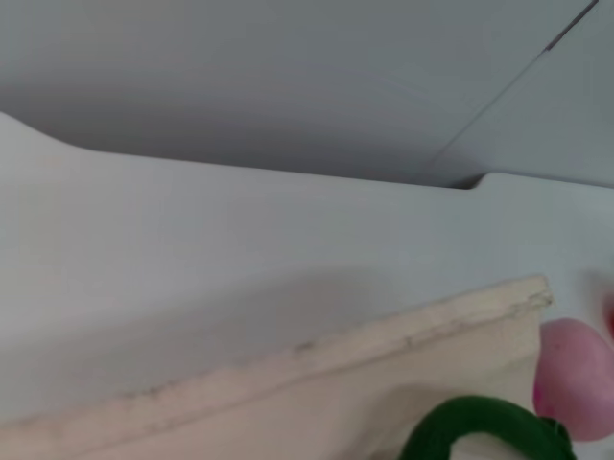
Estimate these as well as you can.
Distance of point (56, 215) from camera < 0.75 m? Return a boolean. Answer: true
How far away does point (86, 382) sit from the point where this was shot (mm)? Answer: 274 mm from the camera.
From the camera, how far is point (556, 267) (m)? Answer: 0.520 m.
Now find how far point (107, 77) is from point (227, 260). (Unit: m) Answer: About 0.136 m apart.
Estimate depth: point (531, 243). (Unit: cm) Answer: Maybe 52.5 cm.
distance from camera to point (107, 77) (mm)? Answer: 365 mm.
